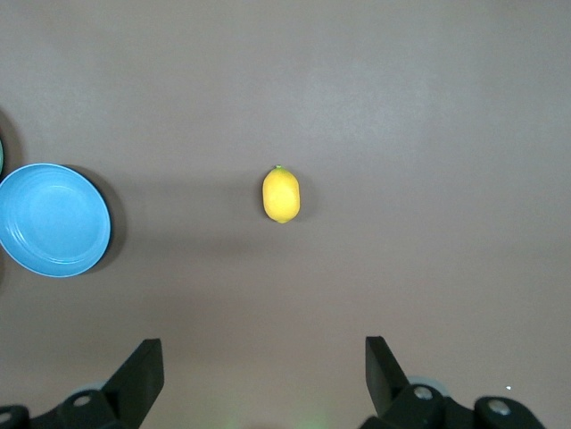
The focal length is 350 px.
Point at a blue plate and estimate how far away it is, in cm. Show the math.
Position in the image: (54, 214)
Endpoints: (55, 164), (55, 276)
Size in pixels = 276 − 164 = 112 px
Physical size ≈ 19.4 cm
Distance from the camera = focal length × physical size / size in pixels = 350 × 19.4 / 112 = 60.6 cm
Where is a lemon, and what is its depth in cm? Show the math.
Position in the image: (280, 188)
Endpoints: (281, 165), (281, 222)
Size in pixels = 222 − 165 = 57 px
Physical size ≈ 9.1 cm
Distance from the camera = focal length × physical size / size in pixels = 350 × 9.1 / 57 = 55.9 cm
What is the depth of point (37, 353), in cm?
65.2
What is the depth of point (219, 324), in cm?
63.8
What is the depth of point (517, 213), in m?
0.593
